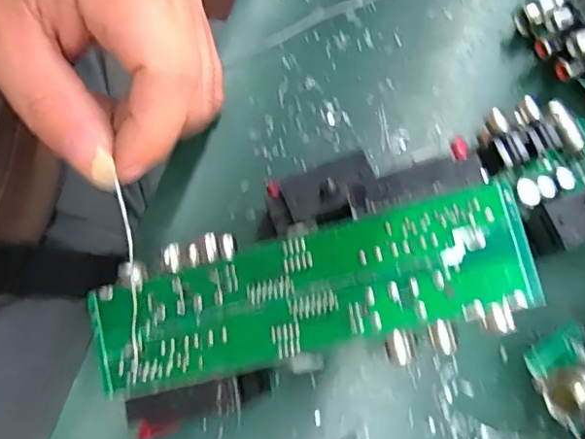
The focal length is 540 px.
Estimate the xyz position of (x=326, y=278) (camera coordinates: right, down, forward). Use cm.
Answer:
(1.1, 1.8, 17.0)

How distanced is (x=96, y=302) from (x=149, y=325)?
22 millimetres

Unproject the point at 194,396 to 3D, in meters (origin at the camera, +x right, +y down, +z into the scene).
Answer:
(-0.031, 0.058, 0.182)

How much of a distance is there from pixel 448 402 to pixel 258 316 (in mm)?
86

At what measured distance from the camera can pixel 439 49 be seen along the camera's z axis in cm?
24.1

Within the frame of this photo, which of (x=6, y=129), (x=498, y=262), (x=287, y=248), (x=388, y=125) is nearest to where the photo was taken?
(x=498, y=262)

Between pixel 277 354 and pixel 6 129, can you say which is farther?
pixel 6 129

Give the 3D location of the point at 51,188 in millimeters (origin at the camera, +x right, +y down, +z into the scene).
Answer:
(-156, -20, 365)

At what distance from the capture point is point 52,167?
0.361 m

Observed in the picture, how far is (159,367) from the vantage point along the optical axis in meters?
0.186

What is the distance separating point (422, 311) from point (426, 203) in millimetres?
32

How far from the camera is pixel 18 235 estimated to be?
355mm

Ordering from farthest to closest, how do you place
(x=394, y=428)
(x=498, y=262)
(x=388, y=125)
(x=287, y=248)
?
(x=388, y=125), (x=394, y=428), (x=287, y=248), (x=498, y=262)

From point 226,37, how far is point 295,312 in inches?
5.46

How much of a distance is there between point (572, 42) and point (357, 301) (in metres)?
0.135

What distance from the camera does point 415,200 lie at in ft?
0.533

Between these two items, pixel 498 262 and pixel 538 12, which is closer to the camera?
pixel 498 262

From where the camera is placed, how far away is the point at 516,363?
208 millimetres

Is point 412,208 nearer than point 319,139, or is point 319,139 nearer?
point 412,208

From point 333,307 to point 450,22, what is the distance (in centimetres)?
15.1

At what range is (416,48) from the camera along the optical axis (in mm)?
241

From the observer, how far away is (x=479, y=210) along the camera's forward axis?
0.509 feet

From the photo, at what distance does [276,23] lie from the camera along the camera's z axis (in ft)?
0.810
